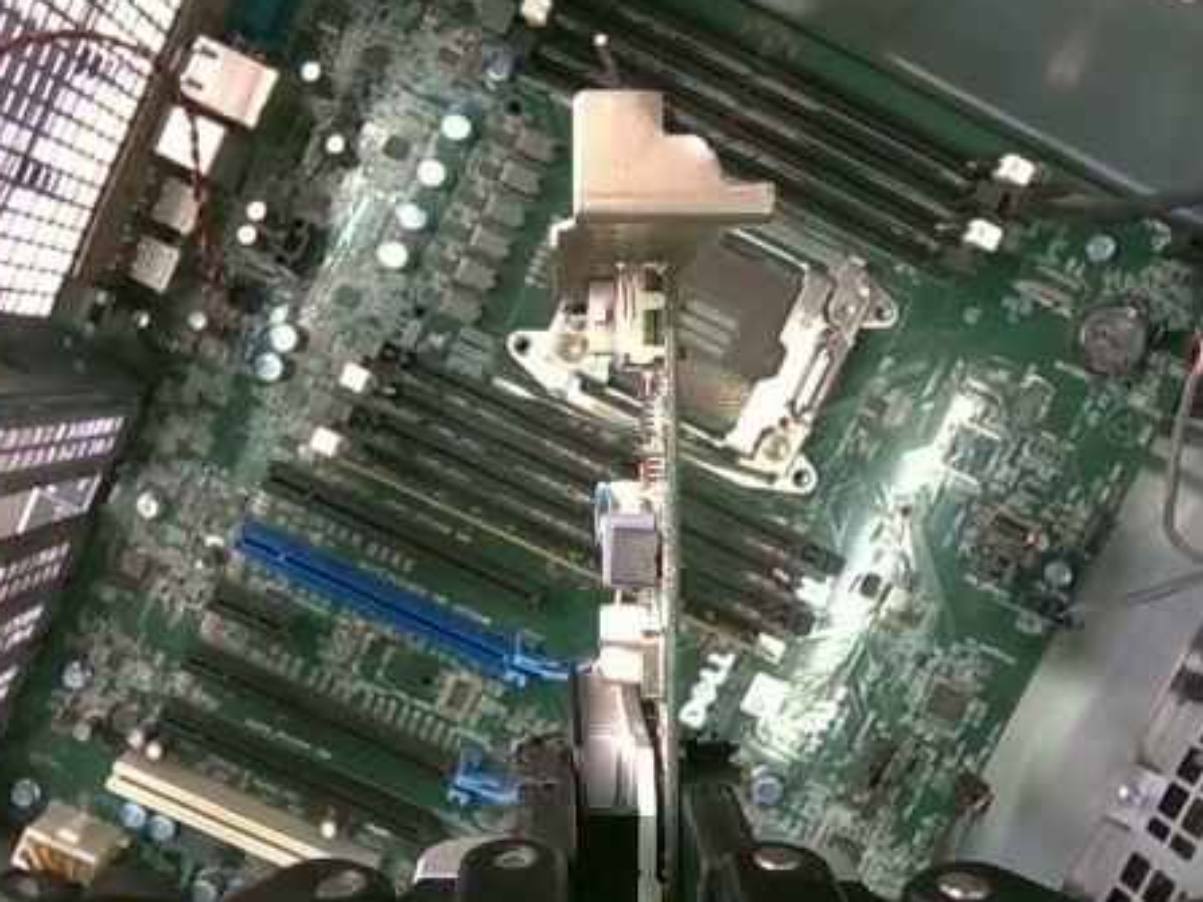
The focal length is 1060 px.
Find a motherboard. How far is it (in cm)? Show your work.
Position in the image: (337, 596)
Opposite edges: (118, 288), (1020, 691)
Size in pixels = √((1020 − 118)² + (691 − 288)²) = 988 px
Actual size ≈ 30.1 cm
Depth = focal length × actual size ÷ size in pixels = 1060 × 30.1 ÷ 988 = 32.3 cm
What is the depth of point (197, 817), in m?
0.318
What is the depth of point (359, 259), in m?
0.316
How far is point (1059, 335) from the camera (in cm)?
32.3
